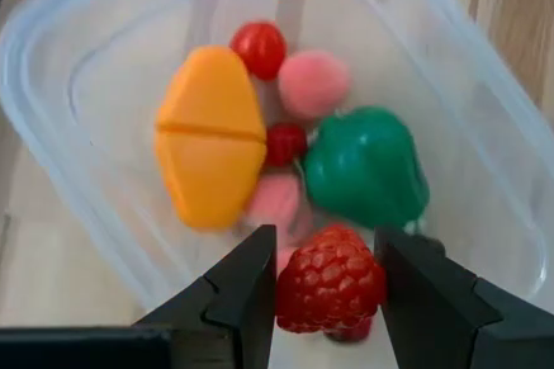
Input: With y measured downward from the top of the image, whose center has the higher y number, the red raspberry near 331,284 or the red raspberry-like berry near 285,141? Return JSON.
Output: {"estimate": "the red raspberry"}
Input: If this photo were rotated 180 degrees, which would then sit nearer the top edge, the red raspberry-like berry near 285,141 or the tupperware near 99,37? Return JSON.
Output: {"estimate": "the red raspberry-like berry"}
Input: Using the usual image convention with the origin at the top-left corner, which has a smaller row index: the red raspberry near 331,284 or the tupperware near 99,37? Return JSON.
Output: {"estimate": "the tupperware"}
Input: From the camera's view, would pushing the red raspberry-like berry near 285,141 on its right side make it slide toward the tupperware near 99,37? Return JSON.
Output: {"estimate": "yes"}
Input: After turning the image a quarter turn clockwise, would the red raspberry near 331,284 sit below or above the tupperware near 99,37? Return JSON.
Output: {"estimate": "below"}
